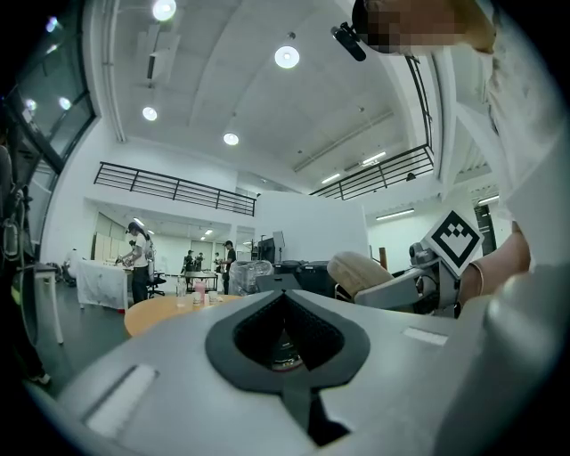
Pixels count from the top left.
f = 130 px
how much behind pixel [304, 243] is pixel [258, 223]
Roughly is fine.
About 1.8 metres
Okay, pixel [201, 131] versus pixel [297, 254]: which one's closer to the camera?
Pixel [297, 254]
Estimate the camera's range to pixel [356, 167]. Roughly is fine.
About 6.3 metres
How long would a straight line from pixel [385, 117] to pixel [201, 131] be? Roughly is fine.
About 7.3 metres
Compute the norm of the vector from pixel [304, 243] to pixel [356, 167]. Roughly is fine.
About 5.8 metres
